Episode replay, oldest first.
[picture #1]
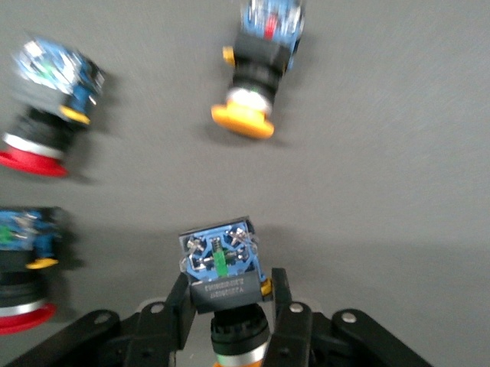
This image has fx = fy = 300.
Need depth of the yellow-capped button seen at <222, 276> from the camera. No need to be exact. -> 14 centimeters or so.
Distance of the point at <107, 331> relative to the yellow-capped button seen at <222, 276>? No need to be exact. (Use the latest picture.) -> 5 centimeters or so.
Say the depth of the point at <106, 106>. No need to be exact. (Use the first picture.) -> Close to 20 centimeters.
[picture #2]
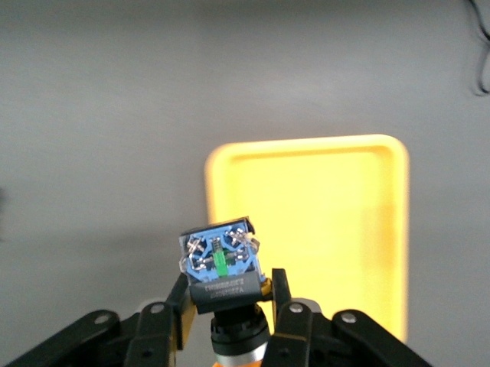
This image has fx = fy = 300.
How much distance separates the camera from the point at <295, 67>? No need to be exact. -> 40 centimeters or so.
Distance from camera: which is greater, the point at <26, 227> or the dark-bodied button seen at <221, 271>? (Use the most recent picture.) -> The point at <26, 227>.
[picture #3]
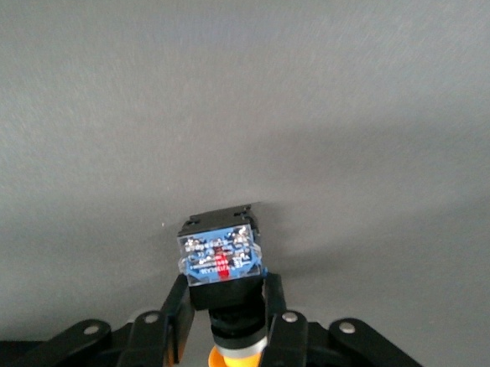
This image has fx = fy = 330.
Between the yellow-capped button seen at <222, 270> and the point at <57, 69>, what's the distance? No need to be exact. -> Somewhere around 13 centimeters.
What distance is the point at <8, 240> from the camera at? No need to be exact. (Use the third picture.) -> It's 17 centimeters away.
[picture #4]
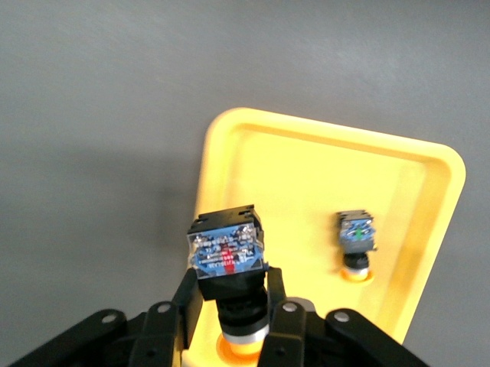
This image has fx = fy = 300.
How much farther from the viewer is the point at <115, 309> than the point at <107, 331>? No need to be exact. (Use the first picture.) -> The point at <115, 309> sits 10 centimeters further back.
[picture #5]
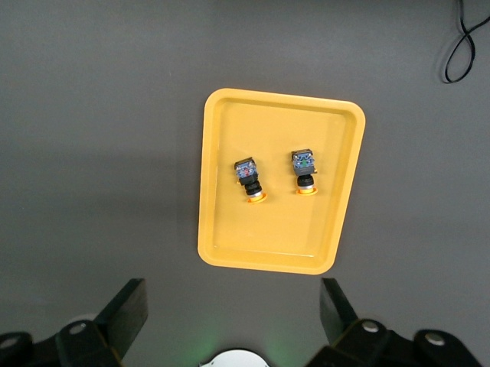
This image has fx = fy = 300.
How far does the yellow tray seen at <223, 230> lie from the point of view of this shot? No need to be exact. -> Roughly 59 centimeters from the viewpoint.
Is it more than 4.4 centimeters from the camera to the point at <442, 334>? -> yes
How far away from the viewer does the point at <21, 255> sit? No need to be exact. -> Roughly 61 centimeters.
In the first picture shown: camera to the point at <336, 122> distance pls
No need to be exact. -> Looks like 20 centimeters.
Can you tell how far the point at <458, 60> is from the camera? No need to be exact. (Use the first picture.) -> 19 centimeters or so.
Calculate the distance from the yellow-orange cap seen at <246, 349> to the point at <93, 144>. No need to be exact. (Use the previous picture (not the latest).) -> About 28 centimeters, straight-line.
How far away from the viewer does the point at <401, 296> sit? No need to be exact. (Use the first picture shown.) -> 20 centimeters or so.
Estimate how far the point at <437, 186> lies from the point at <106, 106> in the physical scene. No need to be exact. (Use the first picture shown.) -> Best guess: 23 centimeters.
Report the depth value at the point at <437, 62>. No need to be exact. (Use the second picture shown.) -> Around 41 centimeters.
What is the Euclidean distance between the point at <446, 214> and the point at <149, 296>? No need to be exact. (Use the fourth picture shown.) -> 36 centimeters or so.
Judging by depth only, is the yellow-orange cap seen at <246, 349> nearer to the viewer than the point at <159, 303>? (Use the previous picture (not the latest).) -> no
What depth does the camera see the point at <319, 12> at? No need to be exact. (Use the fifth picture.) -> 46 centimeters or so.
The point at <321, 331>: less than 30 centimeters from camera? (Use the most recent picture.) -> no
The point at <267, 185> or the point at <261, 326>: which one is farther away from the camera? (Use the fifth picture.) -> The point at <261, 326> is further.
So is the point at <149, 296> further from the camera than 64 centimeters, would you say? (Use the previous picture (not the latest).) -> no
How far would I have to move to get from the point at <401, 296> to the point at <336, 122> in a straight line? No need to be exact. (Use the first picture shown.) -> Close to 13 centimeters.
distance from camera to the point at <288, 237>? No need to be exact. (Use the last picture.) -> It's roughly 59 centimeters from the lens.
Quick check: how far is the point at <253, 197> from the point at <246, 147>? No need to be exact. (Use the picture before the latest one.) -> The distance is about 6 centimeters.
